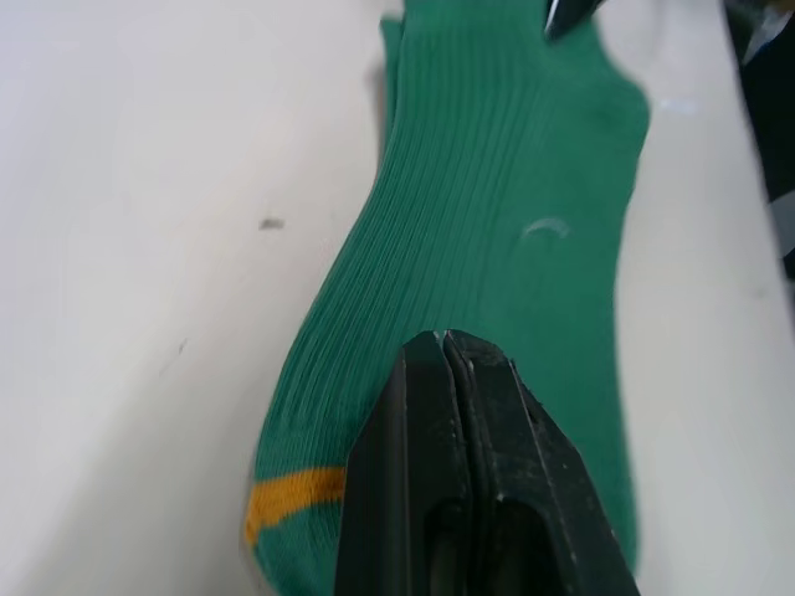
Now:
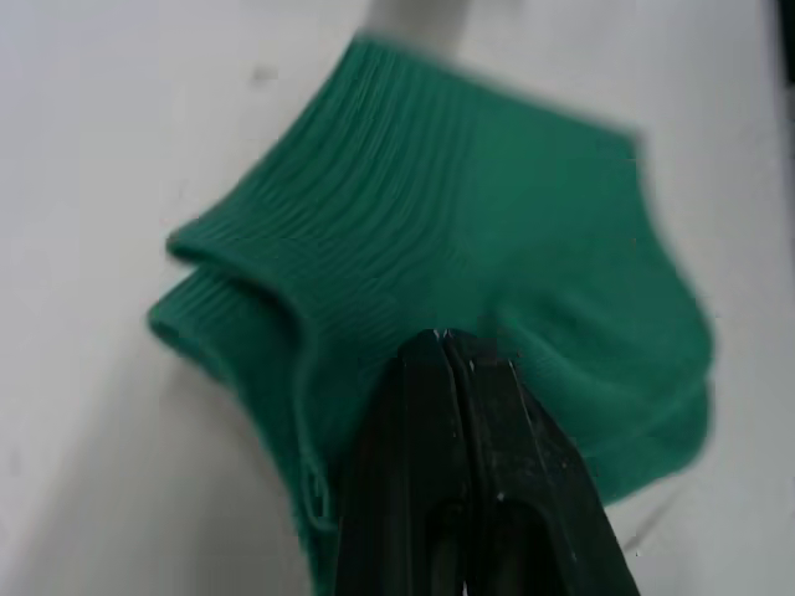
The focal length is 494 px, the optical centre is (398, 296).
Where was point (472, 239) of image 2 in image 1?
hidden
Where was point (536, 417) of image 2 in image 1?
on the gripper
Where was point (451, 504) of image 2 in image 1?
on the gripper
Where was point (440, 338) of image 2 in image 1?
on the gripper
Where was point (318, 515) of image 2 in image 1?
on the gripper
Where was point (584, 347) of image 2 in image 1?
hidden
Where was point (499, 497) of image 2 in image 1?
on the gripper
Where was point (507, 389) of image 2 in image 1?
on the gripper
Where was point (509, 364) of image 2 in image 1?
on the gripper
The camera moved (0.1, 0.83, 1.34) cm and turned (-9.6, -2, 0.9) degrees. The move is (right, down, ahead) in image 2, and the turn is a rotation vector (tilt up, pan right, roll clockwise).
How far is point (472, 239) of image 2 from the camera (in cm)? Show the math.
Same point in image 1: hidden, so can't triangulate
Depth by eye ≈ 11.4 cm
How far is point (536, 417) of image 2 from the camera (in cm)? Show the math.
Same point in image 1: it moves with the camera, so can't triangulate
Depth by eye ≈ 6.7 cm
